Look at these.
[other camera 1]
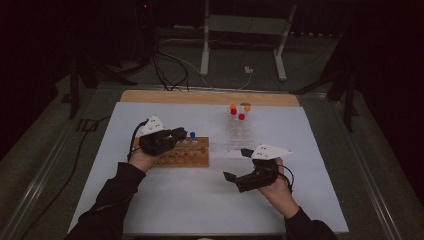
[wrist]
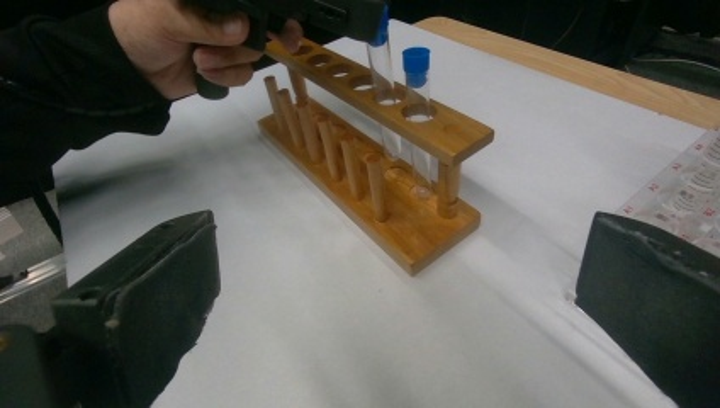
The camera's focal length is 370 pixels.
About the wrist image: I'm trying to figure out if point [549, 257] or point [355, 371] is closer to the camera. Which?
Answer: point [355, 371]
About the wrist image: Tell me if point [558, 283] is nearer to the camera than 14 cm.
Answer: no
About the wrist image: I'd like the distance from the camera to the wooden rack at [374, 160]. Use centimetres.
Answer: 23.3 cm
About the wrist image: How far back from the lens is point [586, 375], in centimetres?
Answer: 19.5 cm
